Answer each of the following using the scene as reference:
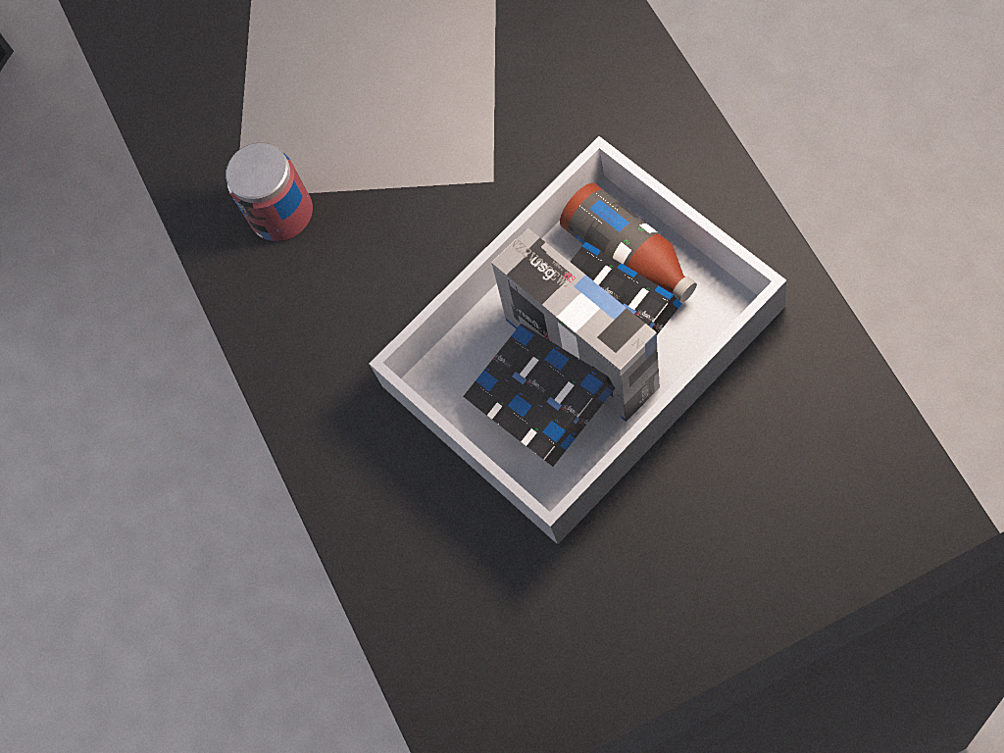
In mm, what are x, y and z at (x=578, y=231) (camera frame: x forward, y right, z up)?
(2003, 94, 176)

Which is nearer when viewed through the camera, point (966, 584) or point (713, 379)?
point (966, 584)

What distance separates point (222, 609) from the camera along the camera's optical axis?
9.585ft

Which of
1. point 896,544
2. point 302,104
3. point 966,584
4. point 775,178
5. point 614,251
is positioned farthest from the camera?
point 775,178

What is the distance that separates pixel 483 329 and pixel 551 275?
186 millimetres

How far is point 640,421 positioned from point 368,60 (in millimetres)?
665

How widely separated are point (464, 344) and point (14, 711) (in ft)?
4.459

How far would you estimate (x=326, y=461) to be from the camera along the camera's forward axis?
199.5 centimetres

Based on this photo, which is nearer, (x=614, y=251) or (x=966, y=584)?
(x=966, y=584)

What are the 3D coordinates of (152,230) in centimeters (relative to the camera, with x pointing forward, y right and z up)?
(323.1, -68.7, 28.6)

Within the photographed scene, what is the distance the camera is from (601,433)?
1954 millimetres

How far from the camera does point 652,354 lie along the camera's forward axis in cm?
186.2

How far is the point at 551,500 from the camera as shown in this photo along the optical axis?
1.932 metres

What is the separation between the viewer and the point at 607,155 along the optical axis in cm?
201.3

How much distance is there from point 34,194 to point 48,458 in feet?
1.872

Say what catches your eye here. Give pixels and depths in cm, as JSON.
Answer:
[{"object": "bottle", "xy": [625, 239], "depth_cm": 197.0}, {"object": "box", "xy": [578, 319], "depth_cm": 184.2}]

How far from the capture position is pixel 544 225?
2043 millimetres

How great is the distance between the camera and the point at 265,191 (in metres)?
2.010
